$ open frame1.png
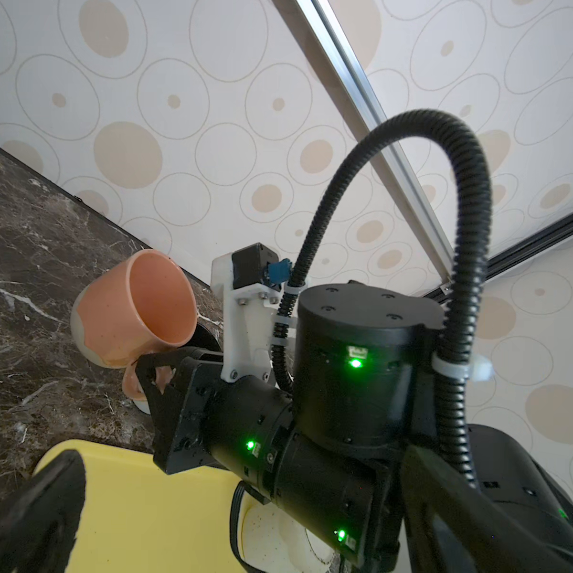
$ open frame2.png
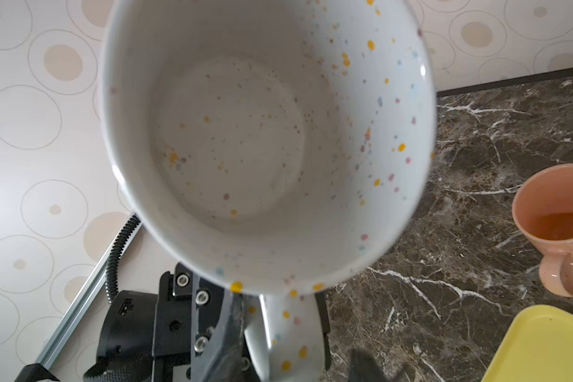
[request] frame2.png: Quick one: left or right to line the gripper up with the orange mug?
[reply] right
